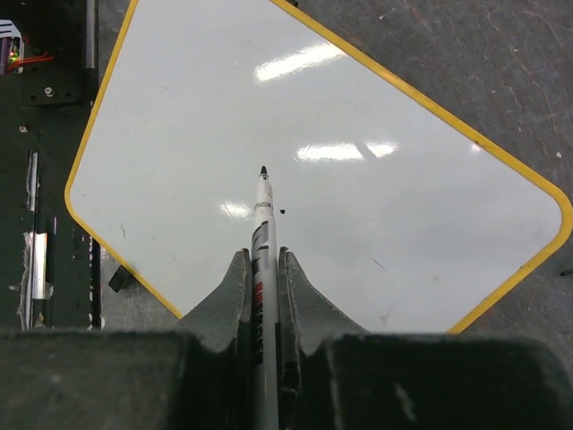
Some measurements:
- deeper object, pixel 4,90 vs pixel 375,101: pixel 4,90
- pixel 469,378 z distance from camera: 3 centimetres
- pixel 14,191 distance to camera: 41 centimetres
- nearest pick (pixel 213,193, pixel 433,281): pixel 433,281
